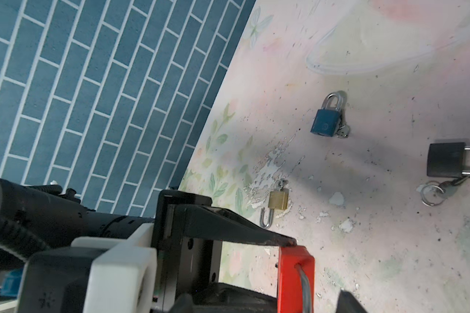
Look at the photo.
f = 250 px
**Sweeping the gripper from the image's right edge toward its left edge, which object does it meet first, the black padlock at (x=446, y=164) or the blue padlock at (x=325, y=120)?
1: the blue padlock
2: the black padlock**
2: the black padlock

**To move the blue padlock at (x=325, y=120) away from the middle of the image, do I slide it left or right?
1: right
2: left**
1: right

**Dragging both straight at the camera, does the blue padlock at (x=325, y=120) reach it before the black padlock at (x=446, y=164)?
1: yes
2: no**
2: no

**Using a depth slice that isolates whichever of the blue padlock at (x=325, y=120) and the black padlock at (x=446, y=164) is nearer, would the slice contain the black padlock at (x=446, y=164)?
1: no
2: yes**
2: yes

